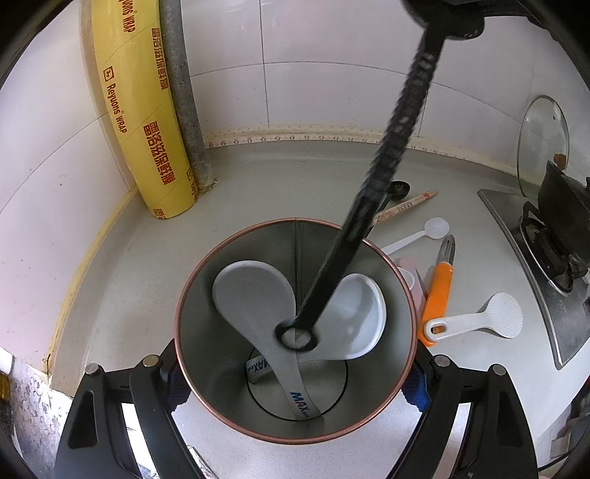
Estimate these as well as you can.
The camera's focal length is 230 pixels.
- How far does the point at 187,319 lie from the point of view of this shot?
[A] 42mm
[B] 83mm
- B
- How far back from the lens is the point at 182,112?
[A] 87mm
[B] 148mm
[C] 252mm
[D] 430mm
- C
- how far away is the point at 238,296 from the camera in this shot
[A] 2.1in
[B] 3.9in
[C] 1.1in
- B
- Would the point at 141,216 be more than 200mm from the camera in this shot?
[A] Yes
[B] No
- A
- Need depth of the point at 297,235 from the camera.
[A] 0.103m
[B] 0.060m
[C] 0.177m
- A
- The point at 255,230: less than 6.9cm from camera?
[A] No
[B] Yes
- A
